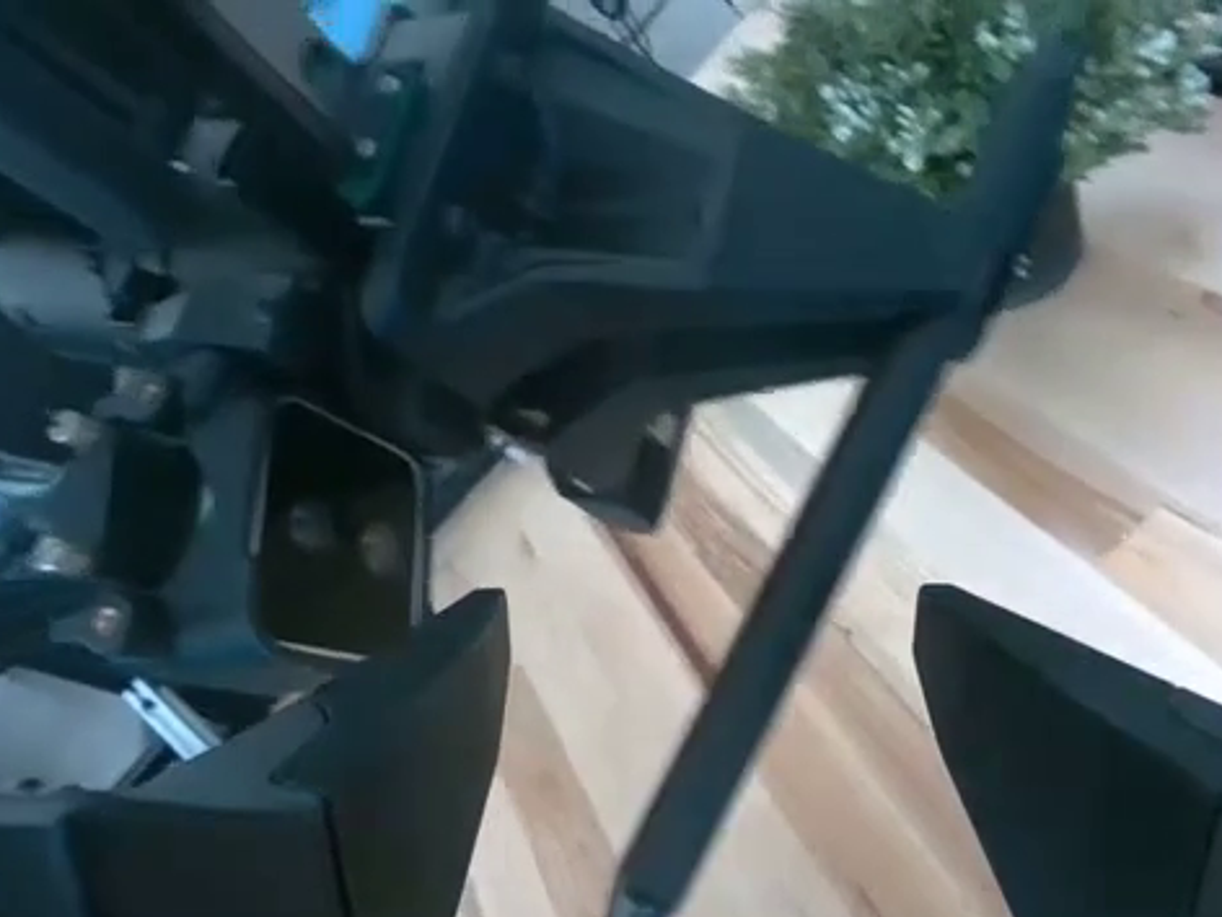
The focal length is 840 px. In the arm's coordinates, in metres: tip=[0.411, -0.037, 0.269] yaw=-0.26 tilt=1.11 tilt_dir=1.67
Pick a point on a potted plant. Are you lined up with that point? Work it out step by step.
Potted plant: at (878, 76)
Going straight down, the gripper lands at: (749, 637)
Offset right in the picture ≈ 0.028 m
Offset up in the picture ≈ 0.243 m
Picture right, in the arm's axes = (cos(yaw), sin(yaw)) = (cos(-0.26), sin(-0.26)) = (0.966, -0.257)
Picture up, in the arm's axes = (-sin(yaw), cos(yaw)) = (0.257, 0.966)
Move = offset right · picture right + offset up · picture up = 0.028 · (0.966, -0.257) + 0.243 · (0.257, 0.966) = (0.089, 0.228) m
Goal = tip + move = (0.411, -0.037) + (0.089, 0.228) = (0.500, 0.191) m
Length of the move = √(0.089² + 0.228²) = 0.245 m
Lined up (within 0.02 m)? 0.245 ≥ 0.02, so no
